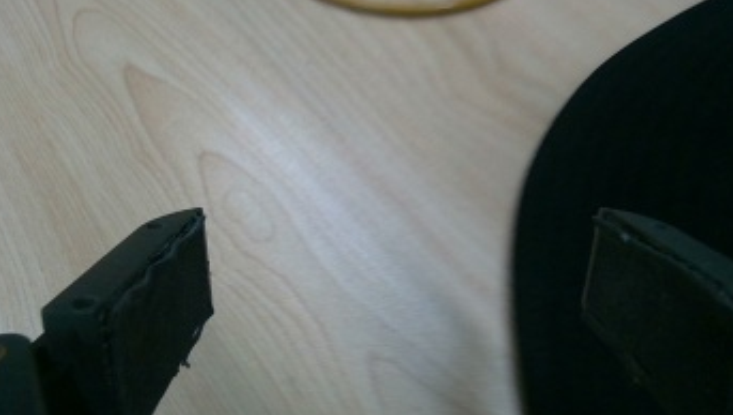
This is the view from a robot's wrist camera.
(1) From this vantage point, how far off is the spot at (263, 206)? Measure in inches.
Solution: 6.6 in
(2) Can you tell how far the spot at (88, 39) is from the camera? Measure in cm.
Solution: 19.7 cm
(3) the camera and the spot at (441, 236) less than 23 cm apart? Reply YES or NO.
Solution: YES
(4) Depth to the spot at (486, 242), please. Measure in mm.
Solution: 162 mm
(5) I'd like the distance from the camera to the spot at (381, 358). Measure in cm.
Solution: 14.7 cm
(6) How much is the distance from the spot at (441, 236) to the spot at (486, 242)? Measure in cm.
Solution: 1.6 cm
